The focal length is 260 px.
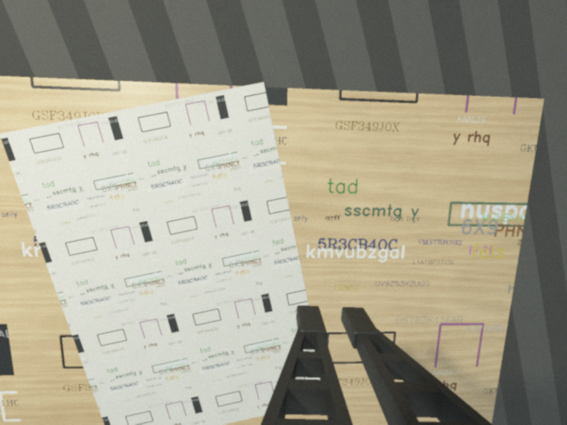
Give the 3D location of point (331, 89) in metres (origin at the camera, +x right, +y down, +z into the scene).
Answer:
(0.040, -0.101, 0.213)

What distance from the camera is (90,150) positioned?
0.684 ft

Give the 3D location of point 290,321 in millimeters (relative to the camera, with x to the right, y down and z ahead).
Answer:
(7, 100, 240)

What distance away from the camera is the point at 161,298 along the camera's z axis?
0.754ft

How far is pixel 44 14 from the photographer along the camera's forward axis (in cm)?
19.5

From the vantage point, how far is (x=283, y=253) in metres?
0.230

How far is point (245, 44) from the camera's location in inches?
8.07

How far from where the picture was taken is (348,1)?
8.04 inches

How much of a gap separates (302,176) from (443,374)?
24.0 cm

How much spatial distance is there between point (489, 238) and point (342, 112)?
177mm

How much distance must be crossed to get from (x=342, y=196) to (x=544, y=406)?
0.311 metres

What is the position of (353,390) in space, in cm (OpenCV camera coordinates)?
(6.9, 17.4, 25.4)

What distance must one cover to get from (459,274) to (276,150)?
20.2cm

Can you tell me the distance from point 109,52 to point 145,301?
0.203 m

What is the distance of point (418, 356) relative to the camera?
25.2cm

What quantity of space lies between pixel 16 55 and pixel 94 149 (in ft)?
0.285

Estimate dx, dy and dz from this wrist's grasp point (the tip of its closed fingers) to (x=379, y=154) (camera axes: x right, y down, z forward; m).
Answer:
(0.061, -0.094, 0.107)

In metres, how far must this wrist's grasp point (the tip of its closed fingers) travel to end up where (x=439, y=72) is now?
0.218

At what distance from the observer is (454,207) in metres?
0.232

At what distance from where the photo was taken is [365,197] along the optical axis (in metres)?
0.226

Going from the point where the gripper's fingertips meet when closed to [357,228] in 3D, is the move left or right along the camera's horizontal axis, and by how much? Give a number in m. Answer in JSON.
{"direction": "right", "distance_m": 0.044}
